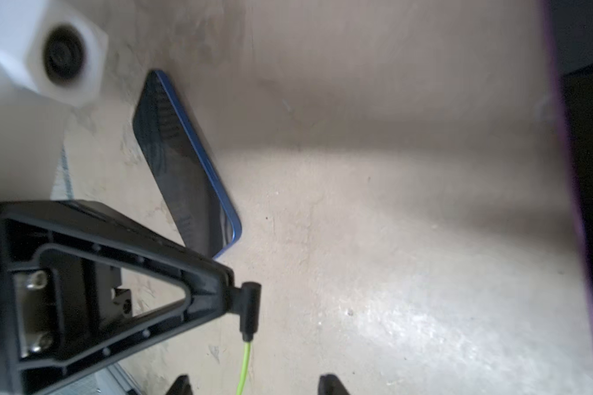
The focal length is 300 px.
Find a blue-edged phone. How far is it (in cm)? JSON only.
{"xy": [203, 213], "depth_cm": 23.7}
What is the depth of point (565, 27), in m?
0.087
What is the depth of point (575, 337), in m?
0.106
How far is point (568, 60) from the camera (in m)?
0.088
